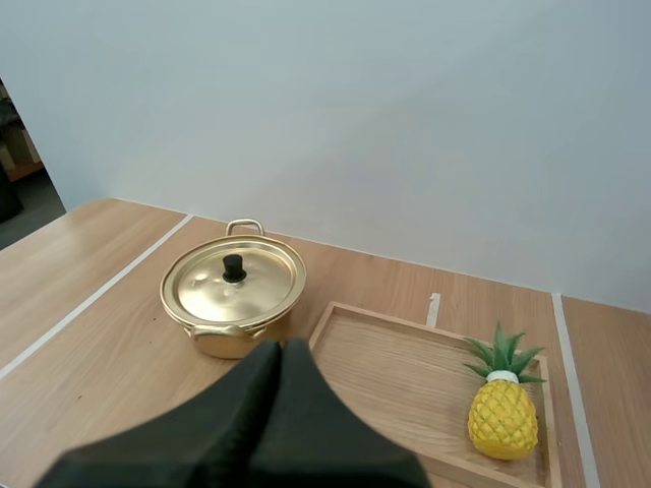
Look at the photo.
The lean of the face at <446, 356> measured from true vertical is 89°.
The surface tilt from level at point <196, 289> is 12°.
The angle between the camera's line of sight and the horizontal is 35°.
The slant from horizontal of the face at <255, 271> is 9°.
